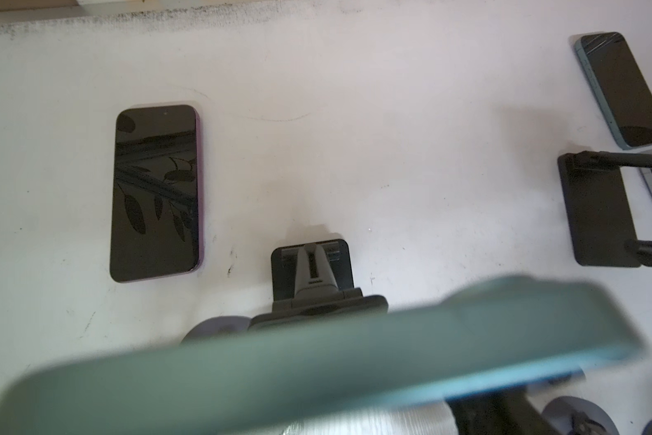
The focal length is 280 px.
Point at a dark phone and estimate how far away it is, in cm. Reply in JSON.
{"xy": [155, 242], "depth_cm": 23.4}
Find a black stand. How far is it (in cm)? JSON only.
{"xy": [594, 226], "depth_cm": 28.8}
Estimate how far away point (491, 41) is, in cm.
34.6
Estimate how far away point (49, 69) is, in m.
0.268
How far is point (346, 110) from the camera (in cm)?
29.5
